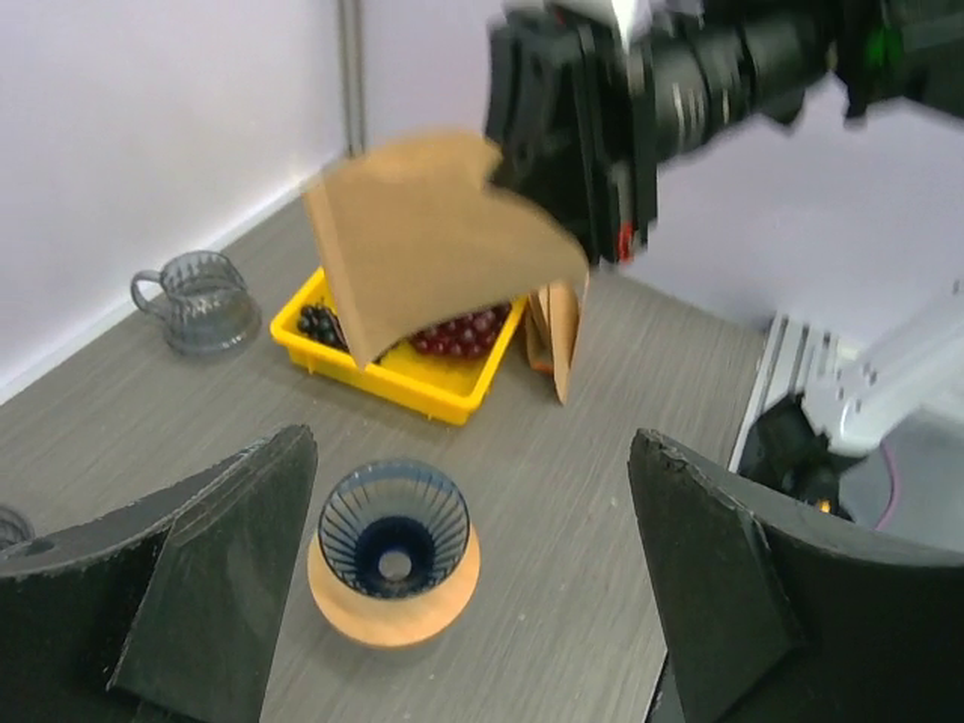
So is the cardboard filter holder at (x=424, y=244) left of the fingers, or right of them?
left
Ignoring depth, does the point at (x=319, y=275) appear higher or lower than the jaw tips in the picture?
higher
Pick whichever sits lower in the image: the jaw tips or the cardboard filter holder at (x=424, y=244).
the jaw tips
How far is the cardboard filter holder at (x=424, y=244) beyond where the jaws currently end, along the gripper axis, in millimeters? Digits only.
123
